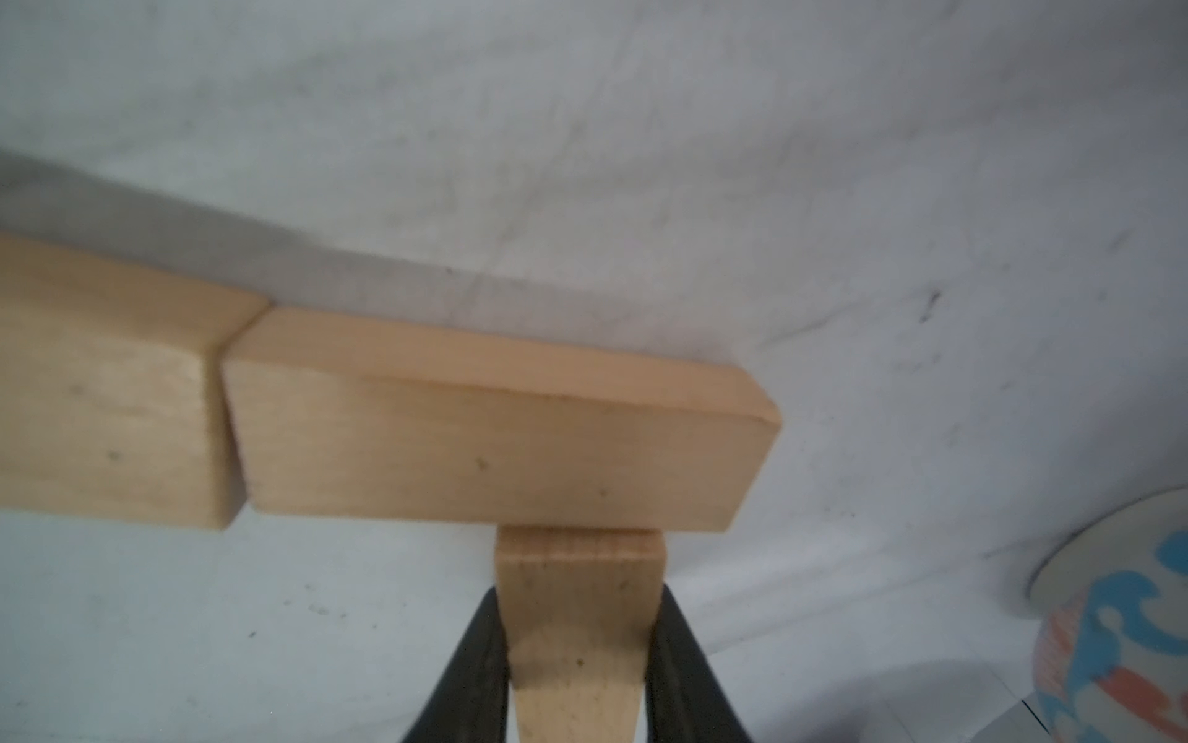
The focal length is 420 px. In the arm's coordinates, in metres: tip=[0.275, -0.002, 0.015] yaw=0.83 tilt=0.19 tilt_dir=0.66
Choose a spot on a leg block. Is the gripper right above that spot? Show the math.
Leg block: pixel (579, 643)
Where the gripper would land: (581, 609)
Offset right in the image ≈ -0.002 m
Offset up in the image ≈ 0.010 m, after correcting for the viewing angle (in raw pixels, the point is below the landing spot)
Image right, in the arm's axes = (cos(yaw), sin(yaw)) = (cos(0.83), sin(0.83)) = (0.675, 0.738)
Image up, in the arm's axes = (-sin(yaw), cos(yaw)) = (-0.738, 0.675)
Move = offset right × image right + offset up × image up = -0.002 × (0.675, 0.738) + 0.010 × (-0.738, 0.675) = (-0.009, 0.005) m
Target = tip + move = (0.275, -0.002) + (-0.009, 0.005) = (0.266, 0.003) m
Length of the move = √((-0.009)² + 0.005²) = 0.010 m
Lined up (within 0.02 m)? 0.010 < 0.02, so yes
